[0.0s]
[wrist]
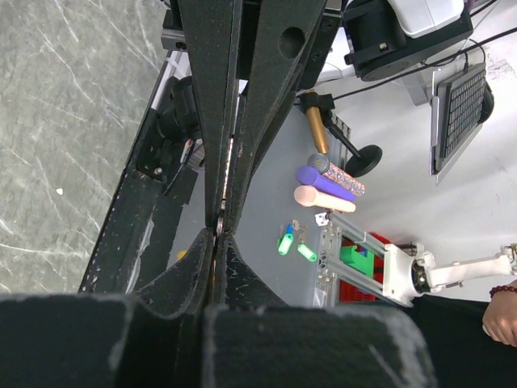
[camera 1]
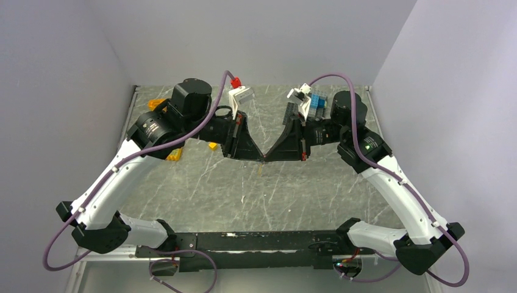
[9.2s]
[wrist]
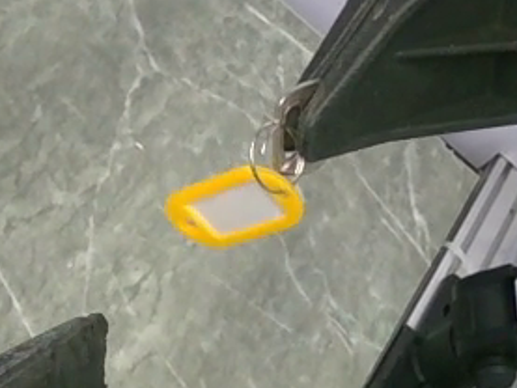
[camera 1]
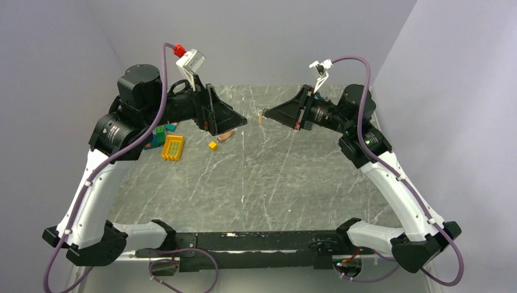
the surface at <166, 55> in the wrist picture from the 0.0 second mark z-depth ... 0.6 m
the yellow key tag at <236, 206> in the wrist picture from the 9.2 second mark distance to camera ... 0.2 m
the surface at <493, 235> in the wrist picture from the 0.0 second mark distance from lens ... 2.0 m
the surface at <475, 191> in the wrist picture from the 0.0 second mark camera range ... 1.6 m
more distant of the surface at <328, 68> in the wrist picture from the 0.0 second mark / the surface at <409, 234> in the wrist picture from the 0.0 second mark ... the surface at <409, 234> in the wrist picture from the 0.0 second mark
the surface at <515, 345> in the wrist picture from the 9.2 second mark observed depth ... 0.6 m
